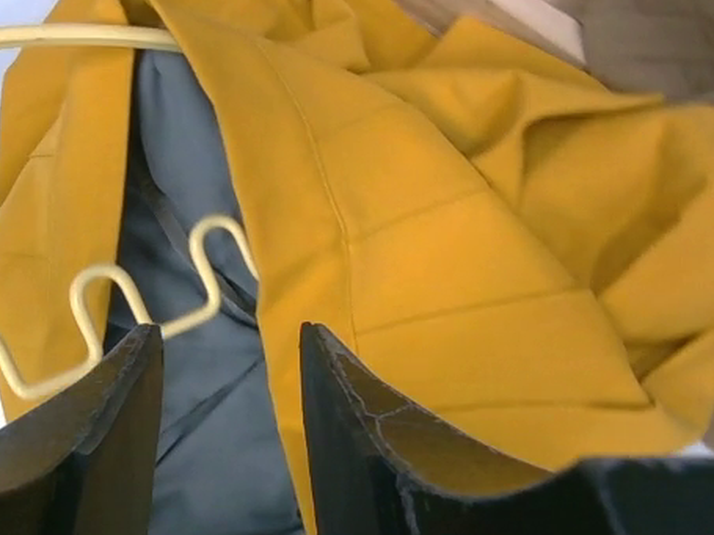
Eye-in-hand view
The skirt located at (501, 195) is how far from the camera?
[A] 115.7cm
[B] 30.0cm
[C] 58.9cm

B

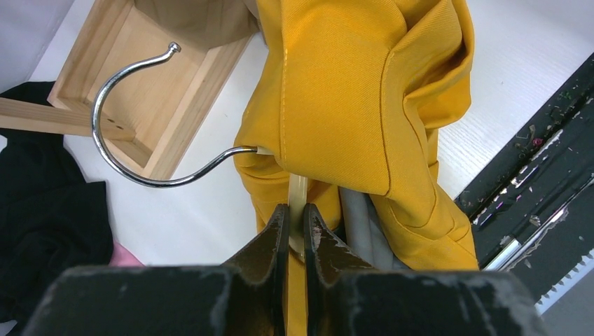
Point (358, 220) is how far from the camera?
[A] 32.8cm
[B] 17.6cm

B

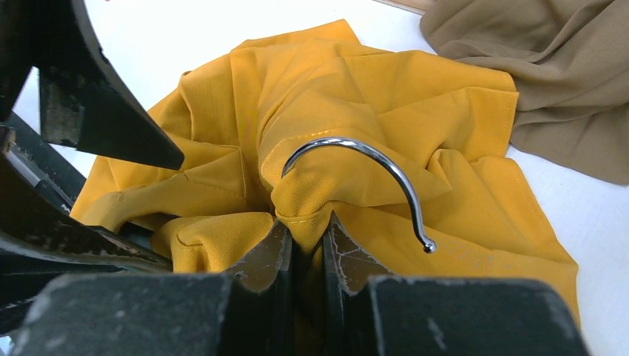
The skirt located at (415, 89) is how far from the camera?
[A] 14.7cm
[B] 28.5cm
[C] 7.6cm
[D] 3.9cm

B

